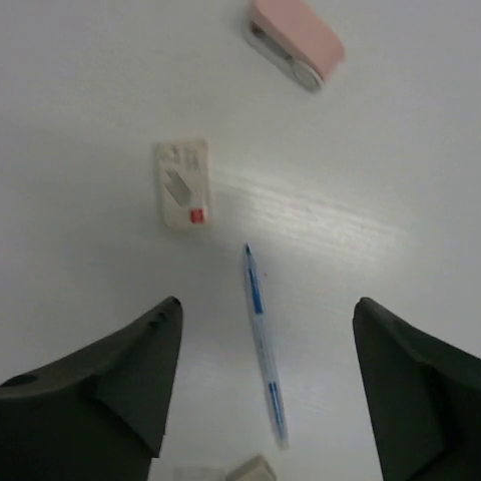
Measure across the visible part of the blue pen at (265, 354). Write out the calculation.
Physical span ≈ 14.6 cm
Edges: (244, 246), (284, 448)
Span in pixels = √((284 - 244)² + (448 - 246)²) = 206 px
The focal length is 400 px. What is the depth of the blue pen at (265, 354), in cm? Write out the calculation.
Depth = focal length · physical span / span in pixels = 400 · 14.6 / 206 = 28.3 cm
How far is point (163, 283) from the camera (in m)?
0.258
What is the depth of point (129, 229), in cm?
25.2
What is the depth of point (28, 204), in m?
0.244
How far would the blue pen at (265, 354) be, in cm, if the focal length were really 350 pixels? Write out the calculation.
Depth = focal length · physical span / span in pixels = 350 · 14.6 / 206 = 24.8 cm
